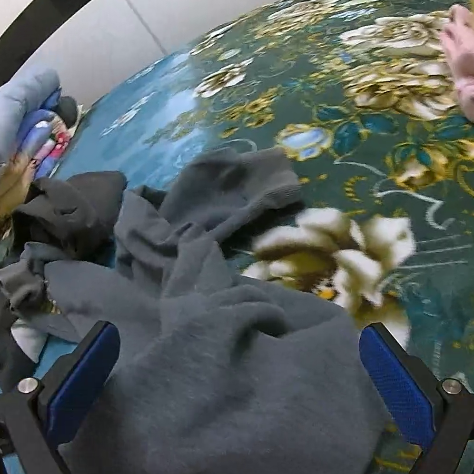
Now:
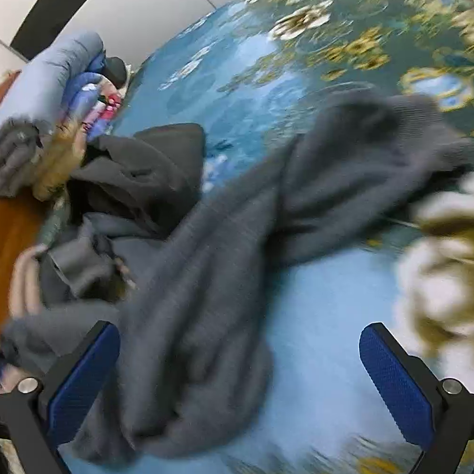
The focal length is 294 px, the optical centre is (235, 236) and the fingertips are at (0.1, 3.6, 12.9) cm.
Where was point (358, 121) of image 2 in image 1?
[215, 174]
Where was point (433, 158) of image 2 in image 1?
[263, 199]
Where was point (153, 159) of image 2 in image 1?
[77, 201]
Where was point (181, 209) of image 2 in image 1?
[94, 241]
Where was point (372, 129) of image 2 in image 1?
[226, 179]
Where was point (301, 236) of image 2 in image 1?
[165, 262]
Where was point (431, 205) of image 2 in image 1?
[266, 237]
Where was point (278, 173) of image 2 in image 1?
[153, 214]
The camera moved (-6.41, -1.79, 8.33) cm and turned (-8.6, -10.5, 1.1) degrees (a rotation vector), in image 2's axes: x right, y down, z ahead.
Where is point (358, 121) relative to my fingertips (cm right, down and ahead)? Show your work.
In image 1: (215, 174)
Lens distortion: too large to triangulate
Depth ≈ 19.7 cm
Right of the camera ≈ 9.3 cm
Down from the camera ≈ -8.7 cm
From the fingertips = (right, down, depth) - fingertips = (9.3, -8.7, 19.7) - (0.1, 3.6, 12.9) = (9.2, -12.3, 6.8) cm
Would closing now pinch that exact spot? no
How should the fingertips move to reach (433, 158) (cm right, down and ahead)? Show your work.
In image 1: (263, 199)
Lens distortion: too large to triangulate
Depth ≈ 16.2 cm
Right of the camera ≈ 13.5 cm
Down from the camera ≈ -5.3 cm
From the fingertips = (right, down, depth) - fingertips = (13.5, -5.3, 16.2) - (0.1, 3.6, 12.9) = (13.4, -8.9, 3.3) cm
Would closing now pinch that exact spot? no
